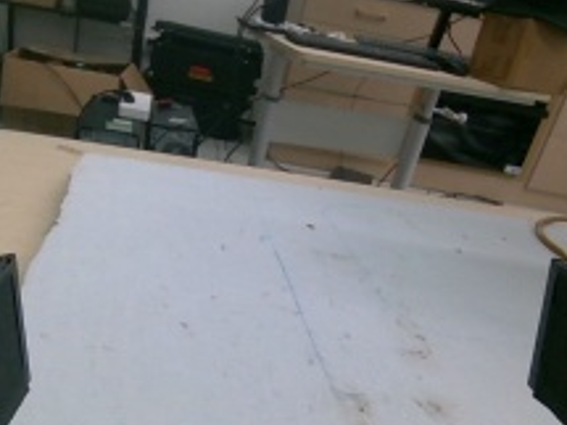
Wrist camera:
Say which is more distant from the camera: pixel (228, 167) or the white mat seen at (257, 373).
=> pixel (228, 167)
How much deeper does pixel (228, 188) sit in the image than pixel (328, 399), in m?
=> 0.209
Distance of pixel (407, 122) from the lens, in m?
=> 2.196
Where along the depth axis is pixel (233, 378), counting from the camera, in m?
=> 0.238
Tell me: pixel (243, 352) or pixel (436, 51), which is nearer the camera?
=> pixel (243, 352)
